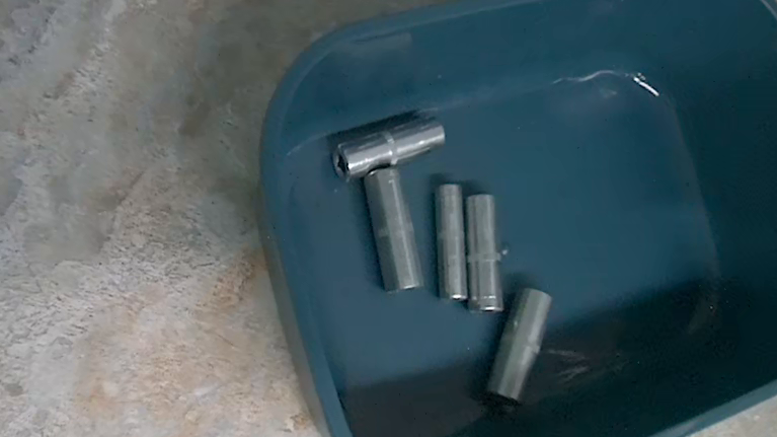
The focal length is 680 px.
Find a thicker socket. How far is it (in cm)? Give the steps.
Position in the image: (481, 213)
Edge pixels: (476, 195), (486, 311)
Apparent span = √((486 − 476)² + (311 − 195)²) = 116 px
True span ≈ 4.8 cm
Depth = focal length × true span ÷ apparent span = 680 × 4.8 ÷ 116 = 28.1 cm
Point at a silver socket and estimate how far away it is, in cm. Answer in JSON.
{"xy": [393, 230], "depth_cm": 28.5}
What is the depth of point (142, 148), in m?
0.272
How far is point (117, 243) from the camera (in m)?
0.266
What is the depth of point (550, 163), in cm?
32.2
